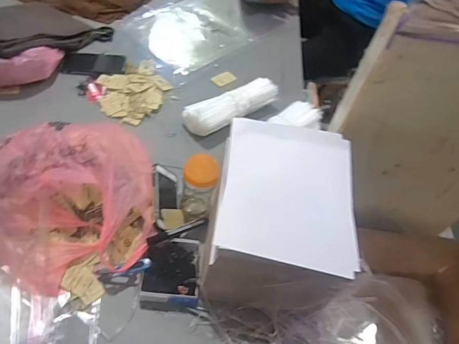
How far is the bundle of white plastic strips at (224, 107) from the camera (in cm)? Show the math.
Opposite edges: (184, 126), (278, 89)
True span ~ 24.0 cm
Span in the image = sqrt((278 - 184)**2 + (126 - 89)**2) = 101 px
Focal length ~ 380 px
Distance = focal length * true span / span in the image = 380 * 24.0 / 101 = 90.3 cm
